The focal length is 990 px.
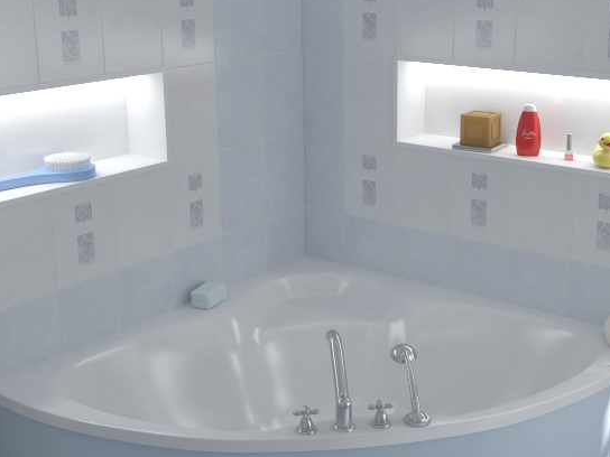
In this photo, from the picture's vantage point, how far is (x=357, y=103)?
394cm

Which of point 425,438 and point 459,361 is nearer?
point 425,438

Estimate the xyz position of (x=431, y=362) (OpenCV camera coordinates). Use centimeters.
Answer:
(47, 50, 370)

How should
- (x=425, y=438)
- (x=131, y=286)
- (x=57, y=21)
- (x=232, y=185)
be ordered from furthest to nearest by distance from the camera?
1. (x=232, y=185)
2. (x=131, y=286)
3. (x=57, y=21)
4. (x=425, y=438)

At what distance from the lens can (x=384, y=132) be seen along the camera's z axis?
3887mm

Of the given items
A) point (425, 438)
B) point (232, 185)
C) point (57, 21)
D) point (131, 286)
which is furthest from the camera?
point (232, 185)

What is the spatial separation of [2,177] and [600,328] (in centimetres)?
208

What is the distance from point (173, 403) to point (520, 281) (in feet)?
4.35

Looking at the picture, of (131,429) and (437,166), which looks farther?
(437,166)

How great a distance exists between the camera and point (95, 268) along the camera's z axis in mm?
3419

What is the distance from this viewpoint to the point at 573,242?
3473 millimetres

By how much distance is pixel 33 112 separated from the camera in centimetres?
334

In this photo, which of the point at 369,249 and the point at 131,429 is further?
the point at 369,249

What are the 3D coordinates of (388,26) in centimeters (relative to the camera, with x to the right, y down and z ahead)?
(32, -77, 375)

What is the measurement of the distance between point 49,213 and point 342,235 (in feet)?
4.36

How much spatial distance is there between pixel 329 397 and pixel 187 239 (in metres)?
0.79

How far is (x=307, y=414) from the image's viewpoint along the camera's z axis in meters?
2.78

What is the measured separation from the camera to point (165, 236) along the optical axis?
11.9ft

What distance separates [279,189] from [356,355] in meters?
0.77

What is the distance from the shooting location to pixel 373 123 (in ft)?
12.8

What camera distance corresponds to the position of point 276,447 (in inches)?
110

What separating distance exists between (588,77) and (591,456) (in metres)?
1.25

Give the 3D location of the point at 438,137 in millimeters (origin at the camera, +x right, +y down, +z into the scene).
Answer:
(533, -364, 3918)
